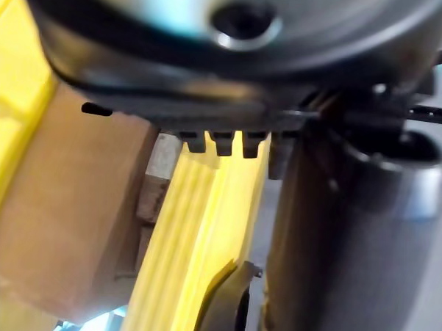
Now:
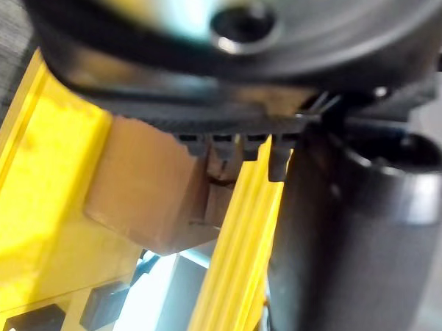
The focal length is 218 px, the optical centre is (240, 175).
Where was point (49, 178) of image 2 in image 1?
out of view
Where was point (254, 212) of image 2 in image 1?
[168, 266]
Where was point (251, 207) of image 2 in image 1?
[165, 260]
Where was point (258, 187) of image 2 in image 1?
[172, 237]
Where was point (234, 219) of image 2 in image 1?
[146, 277]
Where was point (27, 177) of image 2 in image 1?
out of view
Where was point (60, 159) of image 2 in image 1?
out of view
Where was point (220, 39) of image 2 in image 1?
moved
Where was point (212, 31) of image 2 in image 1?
moved
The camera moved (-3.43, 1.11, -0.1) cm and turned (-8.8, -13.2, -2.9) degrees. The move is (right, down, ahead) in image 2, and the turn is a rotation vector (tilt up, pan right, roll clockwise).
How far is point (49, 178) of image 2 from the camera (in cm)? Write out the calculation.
Match in image 1: out of view, so can't triangulate
Estimated depth ~ 52.5 cm
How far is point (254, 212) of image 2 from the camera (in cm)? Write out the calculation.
Match in image 1: (168, 266)
Lens distortion: small
With the camera's turn undone = (168, 266) rotated by (8.8, 13.2, 2.9) degrees = (220, 223)
Shift in x = 220 - 254 = -34 px
Pixels from centre = 220 - 240 = -20 px
Depth = (focal length * move right - pixels from centre * move ahead) / shift = (218 * (-3.43) - (-20) * (-0.1)) / (-34) = (-747.74 - 2) / (-34) = -749.74 / (-34) = 22.1 cm
